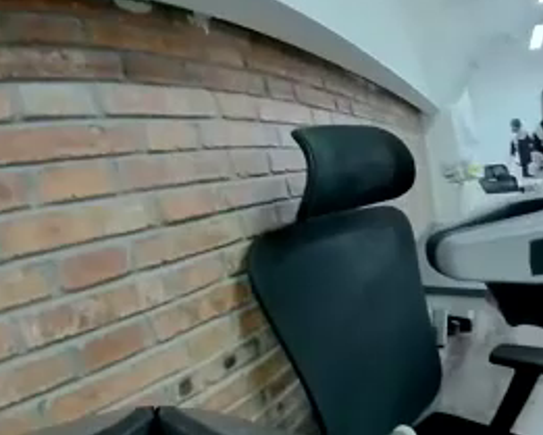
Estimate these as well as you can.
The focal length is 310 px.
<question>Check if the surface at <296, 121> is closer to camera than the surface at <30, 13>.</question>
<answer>No</answer>
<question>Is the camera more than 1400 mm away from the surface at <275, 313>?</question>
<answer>No</answer>
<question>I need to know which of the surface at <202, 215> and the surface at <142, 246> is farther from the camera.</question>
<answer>The surface at <202, 215></answer>
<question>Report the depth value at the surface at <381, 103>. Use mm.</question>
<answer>1434 mm</answer>
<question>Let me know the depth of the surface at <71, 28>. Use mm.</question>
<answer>388 mm</answer>
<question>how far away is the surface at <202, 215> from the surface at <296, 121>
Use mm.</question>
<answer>423 mm</answer>
